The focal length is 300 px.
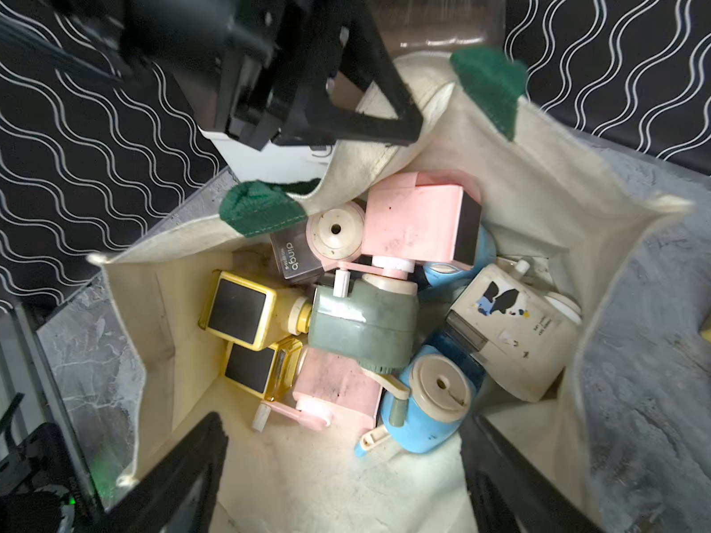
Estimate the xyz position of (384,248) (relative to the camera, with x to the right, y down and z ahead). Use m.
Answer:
(0.023, -0.013, 0.238)

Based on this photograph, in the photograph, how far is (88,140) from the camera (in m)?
0.40

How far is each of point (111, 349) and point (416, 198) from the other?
421 mm

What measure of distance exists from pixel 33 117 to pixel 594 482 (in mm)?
696

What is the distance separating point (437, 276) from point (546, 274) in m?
0.11

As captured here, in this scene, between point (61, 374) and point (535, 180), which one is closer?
point (535, 180)

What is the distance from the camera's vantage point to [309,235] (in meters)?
0.26

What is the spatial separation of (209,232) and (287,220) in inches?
1.64

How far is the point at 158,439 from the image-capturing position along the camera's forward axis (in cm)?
17.4

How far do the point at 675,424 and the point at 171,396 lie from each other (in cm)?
41.3

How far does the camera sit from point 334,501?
9.76 inches

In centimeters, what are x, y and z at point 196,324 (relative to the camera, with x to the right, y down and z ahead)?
(-12.0, 4.0, 22.2)

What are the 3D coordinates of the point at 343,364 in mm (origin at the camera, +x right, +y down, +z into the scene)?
(-11, 83, 271)

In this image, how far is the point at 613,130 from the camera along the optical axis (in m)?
0.45

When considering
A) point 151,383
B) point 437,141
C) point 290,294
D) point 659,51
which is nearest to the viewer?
point 151,383

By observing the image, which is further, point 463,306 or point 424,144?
point 463,306

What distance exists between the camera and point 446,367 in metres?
0.24

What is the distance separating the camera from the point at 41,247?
0.42 metres

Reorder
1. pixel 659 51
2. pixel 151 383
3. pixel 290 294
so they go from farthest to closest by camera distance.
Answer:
pixel 659 51 → pixel 290 294 → pixel 151 383

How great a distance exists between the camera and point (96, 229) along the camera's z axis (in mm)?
463

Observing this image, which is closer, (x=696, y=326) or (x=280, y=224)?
(x=280, y=224)

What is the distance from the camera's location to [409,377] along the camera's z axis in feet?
0.79

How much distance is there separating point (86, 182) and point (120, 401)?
298 mm
